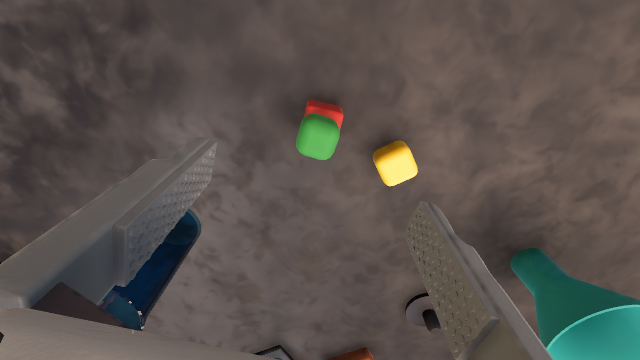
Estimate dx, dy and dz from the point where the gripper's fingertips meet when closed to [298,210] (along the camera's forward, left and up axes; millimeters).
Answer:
(186, 23, -30)

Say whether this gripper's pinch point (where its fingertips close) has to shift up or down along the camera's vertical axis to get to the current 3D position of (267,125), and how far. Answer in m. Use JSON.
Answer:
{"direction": "up", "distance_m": 0.060}

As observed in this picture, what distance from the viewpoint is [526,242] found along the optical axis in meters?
0.348

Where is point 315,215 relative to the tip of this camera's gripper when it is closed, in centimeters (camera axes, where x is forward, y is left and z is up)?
(18.8, 0.4, -3.6)

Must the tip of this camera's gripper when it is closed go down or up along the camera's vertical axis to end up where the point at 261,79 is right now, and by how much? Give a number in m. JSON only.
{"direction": "up", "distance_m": 0.100}

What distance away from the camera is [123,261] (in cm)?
7.8

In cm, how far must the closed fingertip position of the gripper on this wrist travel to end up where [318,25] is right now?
17.4

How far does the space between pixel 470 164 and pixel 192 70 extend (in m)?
0.294

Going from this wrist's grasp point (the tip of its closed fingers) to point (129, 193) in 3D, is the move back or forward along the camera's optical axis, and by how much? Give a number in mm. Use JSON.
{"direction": "back", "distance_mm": 63}

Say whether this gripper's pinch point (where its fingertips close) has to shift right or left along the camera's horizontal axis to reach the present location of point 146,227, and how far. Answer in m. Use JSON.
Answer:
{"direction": "left", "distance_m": 0.050}

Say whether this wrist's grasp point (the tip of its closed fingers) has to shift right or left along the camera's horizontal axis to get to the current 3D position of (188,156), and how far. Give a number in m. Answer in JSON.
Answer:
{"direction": "left", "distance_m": 0.051}

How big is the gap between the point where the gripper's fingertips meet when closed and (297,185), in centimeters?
17.3

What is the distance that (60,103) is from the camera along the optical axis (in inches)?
11.05

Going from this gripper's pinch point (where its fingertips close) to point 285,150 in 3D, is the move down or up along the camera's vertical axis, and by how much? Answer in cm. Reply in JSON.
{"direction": "up", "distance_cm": 3.6}

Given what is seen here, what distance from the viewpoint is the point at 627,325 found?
0.281m

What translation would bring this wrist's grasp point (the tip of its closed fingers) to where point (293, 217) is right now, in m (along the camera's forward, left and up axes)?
(0.190, 0.030, -0.038)

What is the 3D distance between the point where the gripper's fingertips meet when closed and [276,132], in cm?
16.1

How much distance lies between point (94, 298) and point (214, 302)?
365 mm

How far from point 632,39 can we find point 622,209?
0.617ft

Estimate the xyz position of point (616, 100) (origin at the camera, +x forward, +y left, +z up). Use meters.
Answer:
(0.274, -0.284, 0.076)
